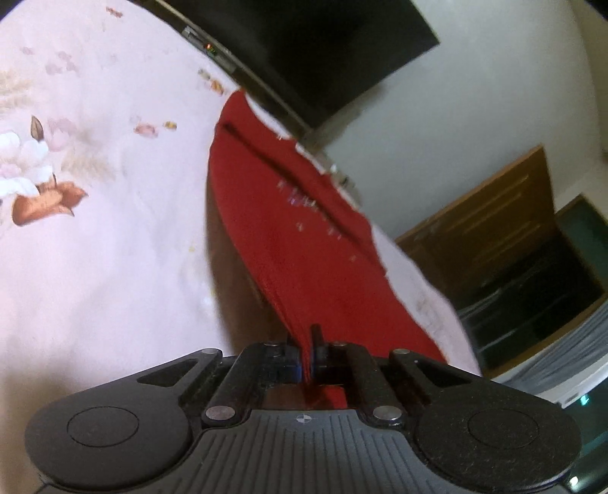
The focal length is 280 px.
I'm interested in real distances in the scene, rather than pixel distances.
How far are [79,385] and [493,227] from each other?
6.918ft

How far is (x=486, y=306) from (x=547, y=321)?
3.046 feet

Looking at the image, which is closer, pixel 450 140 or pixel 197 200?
pixel 197 200

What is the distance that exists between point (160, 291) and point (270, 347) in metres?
0.07

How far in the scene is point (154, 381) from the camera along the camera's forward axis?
7.3 cm

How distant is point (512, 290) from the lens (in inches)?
118.54

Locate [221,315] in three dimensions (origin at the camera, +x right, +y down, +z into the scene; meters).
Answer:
(-0.048, 0.029, 0.157)

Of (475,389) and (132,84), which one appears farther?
(132,84)

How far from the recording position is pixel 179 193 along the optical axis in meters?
0.18

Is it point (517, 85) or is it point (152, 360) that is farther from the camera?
point (517, 85)

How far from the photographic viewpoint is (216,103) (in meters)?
0.34

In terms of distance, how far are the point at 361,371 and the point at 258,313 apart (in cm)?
10.7

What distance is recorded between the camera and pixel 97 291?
10.1 centimetres

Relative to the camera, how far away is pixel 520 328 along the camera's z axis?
281.4cm

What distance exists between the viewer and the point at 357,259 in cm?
43.7

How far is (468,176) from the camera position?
154.8 cm

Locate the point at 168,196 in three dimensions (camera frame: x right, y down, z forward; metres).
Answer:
(-0.092, -0.045, 0.172)

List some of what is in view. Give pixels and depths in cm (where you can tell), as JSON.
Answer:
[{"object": "bed", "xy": [95, 236], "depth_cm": 11.1}, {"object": "red garment", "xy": [304, 236]}]
